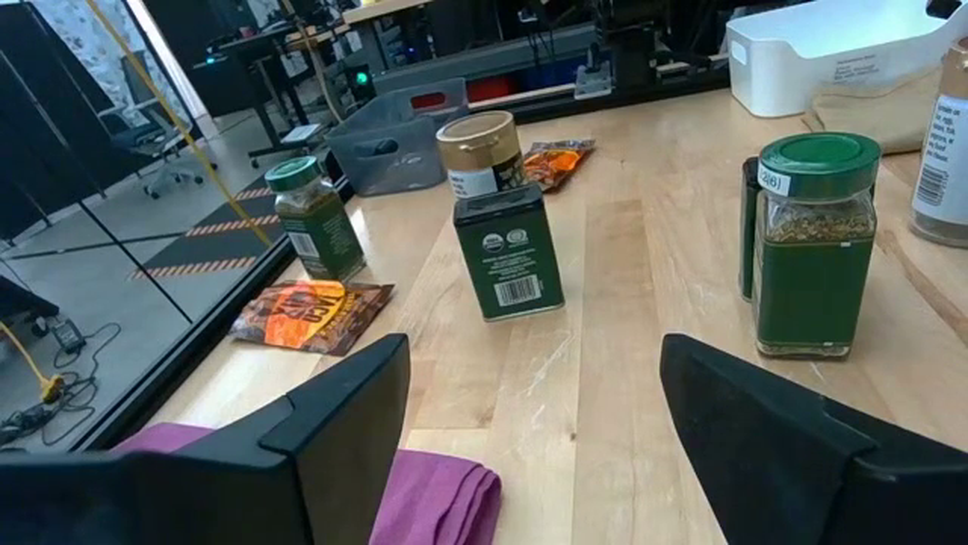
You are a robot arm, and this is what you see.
Tap the green-lidded jar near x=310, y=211 on its left side, camera view. Does the green-lidded jar end up closer or farther, relative to the green lid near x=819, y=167?
closer
If I put my fingers on the right side of the green lid, from the camera's view, are they between the green lid and the green-lidded jar?
no
